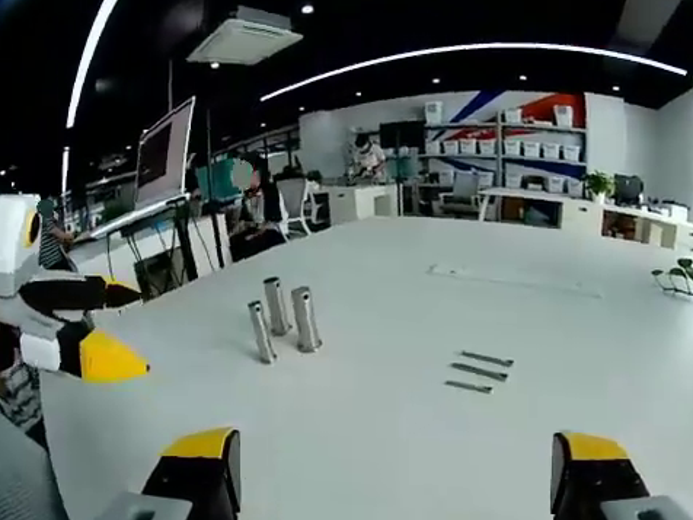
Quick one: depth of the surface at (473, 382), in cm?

22.8 cm

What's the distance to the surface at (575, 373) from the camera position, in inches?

8.1 in

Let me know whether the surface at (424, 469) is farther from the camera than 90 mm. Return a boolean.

true

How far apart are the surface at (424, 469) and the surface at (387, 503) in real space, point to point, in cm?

3.3 cm

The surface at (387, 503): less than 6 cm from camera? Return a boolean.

false

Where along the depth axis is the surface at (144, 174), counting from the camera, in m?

0.659 m

